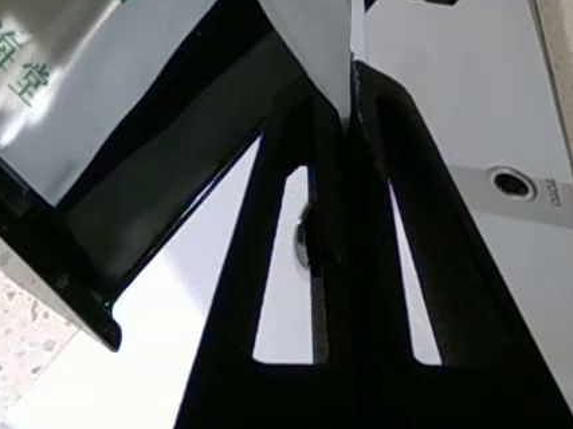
Q: Estimate depth: the spot at pixel x=91, y=259. (in meters)
A: 0.189
Q: How far away from the viewer does the spot at pixel x=497, y=166 sit, in meters?
A: 0.534
Q: Find the depth of the spot at pixel x=254, y=77. (in meters)
A: 0.211
Q: Report the depth value at the spot at pixel x=403, y=43. (in meters)
A: 0.489
Q: I want to know how far the spot at pixel x=505, y=236 is from the spot at pixel x=91, y=259. (in meters)
A: 0.443
